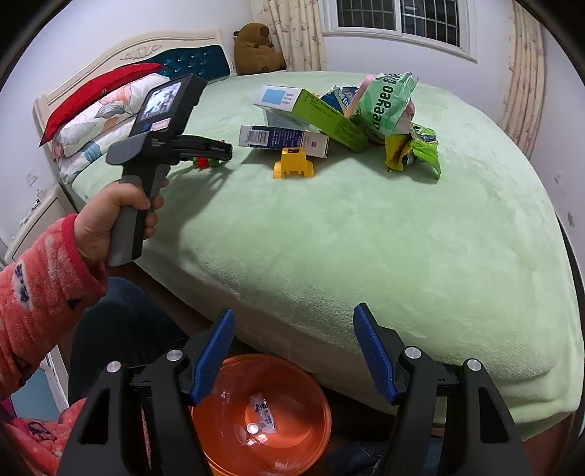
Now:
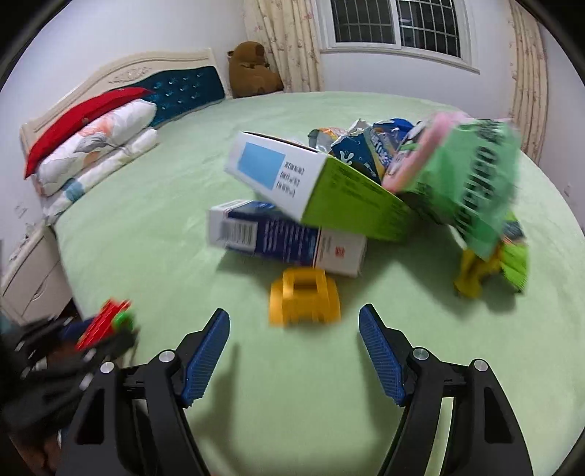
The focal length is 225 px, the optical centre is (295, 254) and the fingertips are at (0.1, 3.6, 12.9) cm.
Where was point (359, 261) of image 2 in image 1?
[325, 149]
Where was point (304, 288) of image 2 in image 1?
[293, 151]
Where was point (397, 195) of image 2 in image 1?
[350, 120]
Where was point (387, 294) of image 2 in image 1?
[342, 166]
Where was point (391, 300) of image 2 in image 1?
[343, 168]
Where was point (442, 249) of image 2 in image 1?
[383, 154]
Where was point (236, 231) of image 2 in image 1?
[256, 136]
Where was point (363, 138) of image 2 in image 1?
[334, 94]
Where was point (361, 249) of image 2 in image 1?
[326, 143]
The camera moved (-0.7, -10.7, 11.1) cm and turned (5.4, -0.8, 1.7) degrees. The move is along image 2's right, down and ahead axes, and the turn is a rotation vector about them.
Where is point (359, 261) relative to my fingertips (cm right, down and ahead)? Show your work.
In image 1: (325, 149)
Lens distortion: too large to triangulate
Estimated depth ~ 14.6 cm
Right of the camera ~ 4.3 cm
Down from the camera ~ 0.5 cm
From the fingertips = (right, down, depth) - fingertips = (4.3, 0.5, 14.6) - (0.1, 3.6, 12.9) = (4.2, -3.1, 1.7) cm
Between the fingers? no
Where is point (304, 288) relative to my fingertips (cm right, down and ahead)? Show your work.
In image 1: (293, 151)
Lens distortion: too large to triangulate
Estimated depth ~ 13.1 cm
Right of the camera = (x - centre x) * depth / focal length = (304 - 295) * 13.1 / 225 = 0.5 cm
Down from the camera = (y - centre y) * depth / focal length = (288 - 254) * 13.1 / 225 = 2.0 cm
From the fingertips = (right, down, depth) - fingertips = (0.5, 2.0, 13.1) - (0.1, 3.6, 12.9) = (0.4, -1.6, 0.2) cm
Between the fingers? maybe
